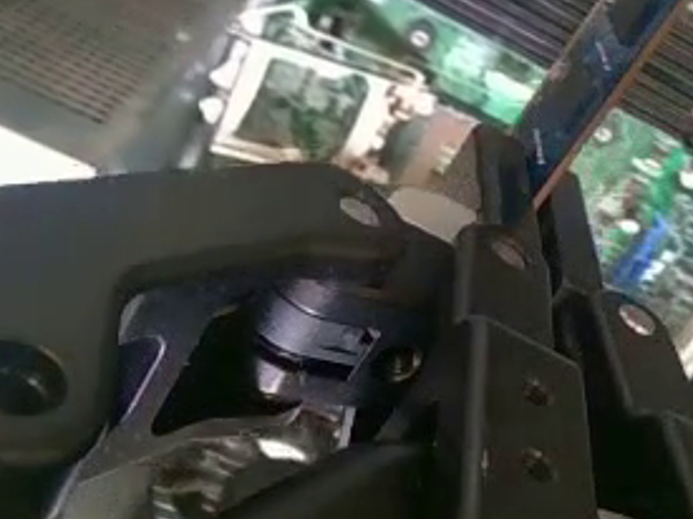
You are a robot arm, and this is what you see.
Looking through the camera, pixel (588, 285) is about 13.2 cm away.
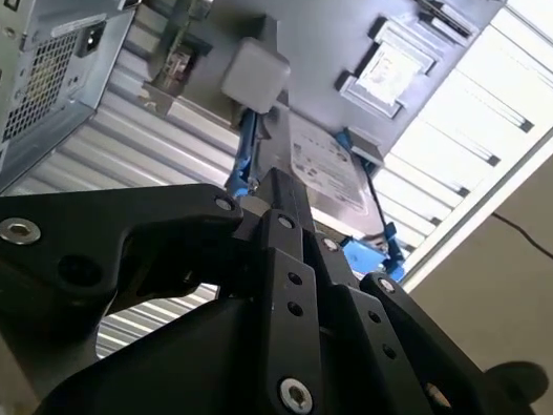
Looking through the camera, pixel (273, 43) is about 23.1 cm away.
